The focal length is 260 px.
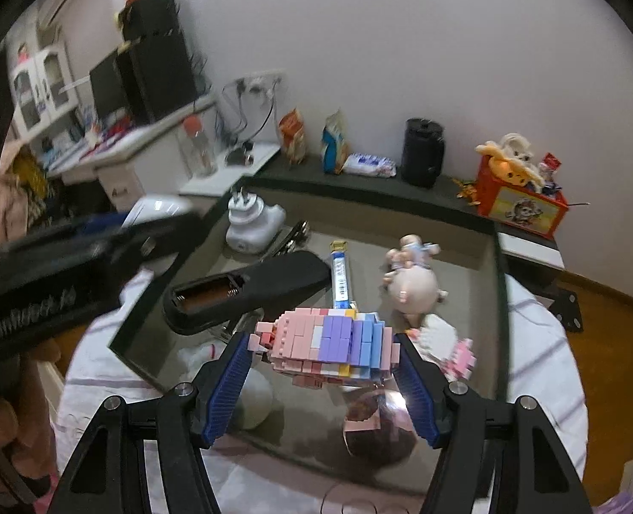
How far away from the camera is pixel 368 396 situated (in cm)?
12.8

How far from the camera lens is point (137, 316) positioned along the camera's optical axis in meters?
0.181

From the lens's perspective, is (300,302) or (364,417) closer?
(364,417)

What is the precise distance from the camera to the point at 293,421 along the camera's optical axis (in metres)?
0.164

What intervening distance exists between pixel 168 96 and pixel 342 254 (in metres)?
1.046

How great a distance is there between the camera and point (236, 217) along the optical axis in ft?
0.833

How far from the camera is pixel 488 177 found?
2.285ft

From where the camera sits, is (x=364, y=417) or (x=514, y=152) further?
(x=514, y=152)

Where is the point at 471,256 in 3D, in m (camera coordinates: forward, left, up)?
(0.241, -0.161, 0.002)

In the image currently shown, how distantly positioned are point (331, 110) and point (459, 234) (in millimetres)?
883

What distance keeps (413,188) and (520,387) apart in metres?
0.826

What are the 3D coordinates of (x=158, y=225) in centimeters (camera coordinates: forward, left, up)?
(9.8, 6.8, 1.4)

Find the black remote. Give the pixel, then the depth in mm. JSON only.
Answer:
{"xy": [247, 293], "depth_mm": 190}

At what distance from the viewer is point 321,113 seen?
3.084 ft

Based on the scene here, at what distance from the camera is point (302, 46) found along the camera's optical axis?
742mm

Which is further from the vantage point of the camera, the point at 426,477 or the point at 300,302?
the point at 300,302

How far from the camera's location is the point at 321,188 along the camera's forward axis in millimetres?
268

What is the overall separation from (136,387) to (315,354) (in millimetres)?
216
